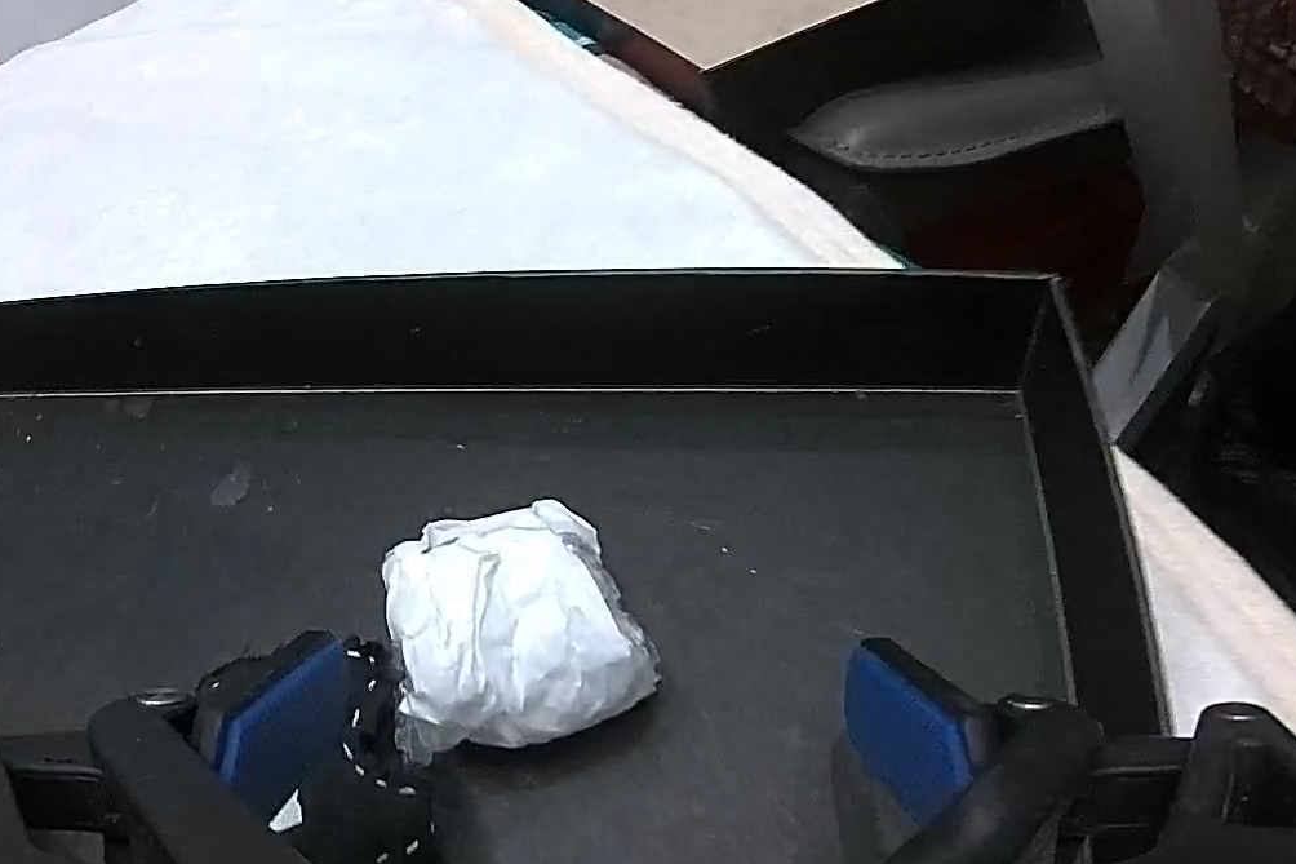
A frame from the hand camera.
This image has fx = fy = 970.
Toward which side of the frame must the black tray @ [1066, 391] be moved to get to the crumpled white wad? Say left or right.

left

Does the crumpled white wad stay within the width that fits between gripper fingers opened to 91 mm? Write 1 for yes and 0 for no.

1

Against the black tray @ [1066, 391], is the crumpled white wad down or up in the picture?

down

